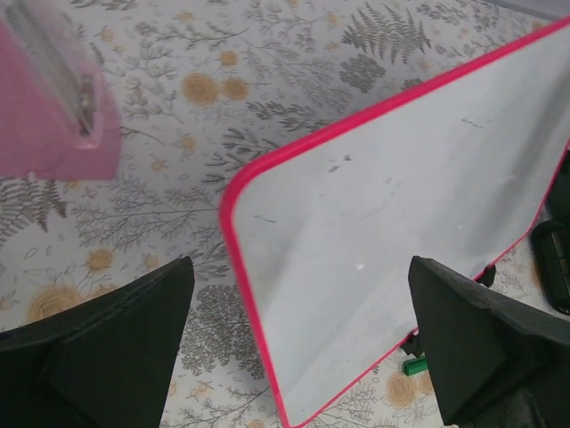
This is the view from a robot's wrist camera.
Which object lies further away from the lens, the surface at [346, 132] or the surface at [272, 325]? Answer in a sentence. Between the surface at [346, 132] and the surface at [272, 325], the object deeper in the scene is the surface at [272, 325].
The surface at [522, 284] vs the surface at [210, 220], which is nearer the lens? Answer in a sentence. When the surface at [522, 284] and the surface at [210, 220] are compared by distance to the camera, the closer is the surface at [210, 220].
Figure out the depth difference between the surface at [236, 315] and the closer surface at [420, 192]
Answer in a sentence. Along the optical axis, the surface at [236, 315] is offset behind the surface at [420, 192] by 4.7 in.
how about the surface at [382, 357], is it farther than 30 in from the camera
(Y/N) N
